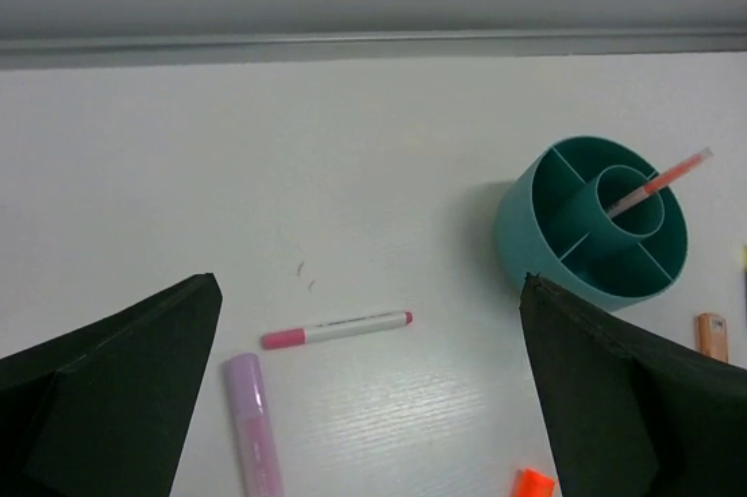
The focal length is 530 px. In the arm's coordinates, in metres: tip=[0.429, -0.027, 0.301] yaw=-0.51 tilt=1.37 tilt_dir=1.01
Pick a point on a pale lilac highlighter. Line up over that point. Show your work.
Pale lilac highlighter: at (262, 476)
Going straight down, the gripper lands at: (290, 421)
Offset right in the picture ~ -0.017 m
Offset up in the picture ~ -0.038 m
Picture right, in the arm's axes = (cos(yaw), sin(yaw)) = (cos(-0.51), sin(-0.51)) = (0.873, -0.488)
Picture up, in the arm's axes = (-sin(yaw), cos(yaw)) = (0.488, 0.873)
Move = offset right * picture right + offset up * picture up = -0.017 * (0.873, -0.488) + (-0.038) * (0.488, 0.873) = (-0.033, -0.025) m
Target = tip + move = (0.429, -0.027) + (-0.033, -0.025) = (0.396, -0.052) m
Distance to move = sqrt((-0.033)**2 + (-0.025)**2) = 0.041 m
Already lined up (within 0.02 m)? 0.041 >= 0.02, so no
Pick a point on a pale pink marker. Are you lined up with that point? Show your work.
Pale pink marker: at (300, 335)
Going straight down, the gripper lands at: (290, 421)
Offset right in the picture ~ 0.002 m
Offset up in the picture ~ 0.063 m
Picture right, in the arm's axes = (cos(yaw), sin(yaw)) = (cos(-0.51), sin(-0.51)) = (0.873, -0.488)
Picture up, in the arm's axes = (-sin(yaw), cos(yaw)) = (0.488, 0.873)
Move = offset right * picture right + offset up * picture up = 0.002 * (0.873, -0.488) + 0.063 * (0.488, 0.873) = (0.032, 0.054) m
Target = tip + move = (0.429, -0.027) + (0.032, 0.054) = (0.461, 0.027) m
Distance to move = sqrt(0.032**2 + 0.054**2) = 0.063 m
Lined up (within 0.02 m)? 0.063 >= 0.02, so no
